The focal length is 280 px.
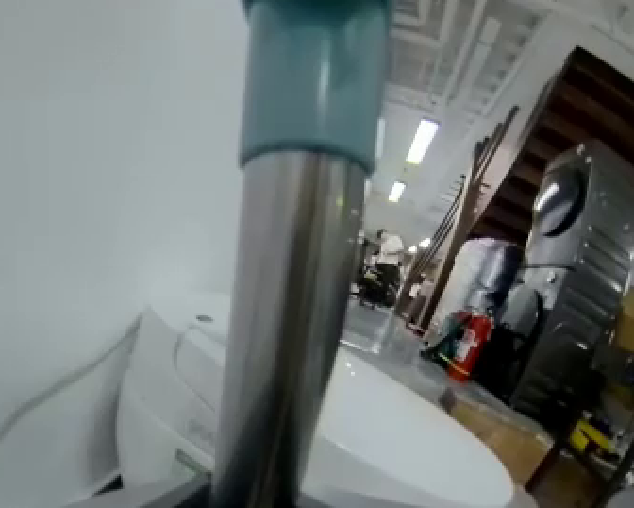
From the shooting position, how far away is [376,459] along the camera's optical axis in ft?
0.794

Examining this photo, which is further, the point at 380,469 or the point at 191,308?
the point at 191,308

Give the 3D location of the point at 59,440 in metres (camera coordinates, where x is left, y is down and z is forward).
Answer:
(0.360, 0.255, 0.233)

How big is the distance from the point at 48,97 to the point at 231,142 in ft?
1.235

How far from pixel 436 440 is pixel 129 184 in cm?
55.3

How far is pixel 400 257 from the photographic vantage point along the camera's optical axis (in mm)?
5480

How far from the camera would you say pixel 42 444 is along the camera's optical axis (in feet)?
0.667

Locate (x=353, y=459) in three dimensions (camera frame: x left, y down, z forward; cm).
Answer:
(-4.9, 19.4, 23.9)

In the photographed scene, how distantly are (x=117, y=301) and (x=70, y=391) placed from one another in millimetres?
152

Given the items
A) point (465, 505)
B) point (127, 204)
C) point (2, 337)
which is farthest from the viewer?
point (127, 204)

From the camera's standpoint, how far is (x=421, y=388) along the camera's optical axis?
1433 mm

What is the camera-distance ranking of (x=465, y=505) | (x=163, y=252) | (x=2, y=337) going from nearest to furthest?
(x=2, y=337) < (x=465, y=505) < (x=163, y=252)

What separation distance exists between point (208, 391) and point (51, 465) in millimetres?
309

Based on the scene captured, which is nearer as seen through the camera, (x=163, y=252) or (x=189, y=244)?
(x=163, y=252)

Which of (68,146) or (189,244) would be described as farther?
(189,244)

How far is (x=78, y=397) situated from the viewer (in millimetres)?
272

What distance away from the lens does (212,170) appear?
514 mm

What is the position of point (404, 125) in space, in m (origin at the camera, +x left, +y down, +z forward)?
(-1.084, -1.542, 3.600)

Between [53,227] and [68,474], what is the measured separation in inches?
16.36

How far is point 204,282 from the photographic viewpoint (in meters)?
0.592

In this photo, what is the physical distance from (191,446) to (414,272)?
16.171ft

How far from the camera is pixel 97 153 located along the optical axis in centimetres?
26.1

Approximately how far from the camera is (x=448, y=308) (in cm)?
258.6
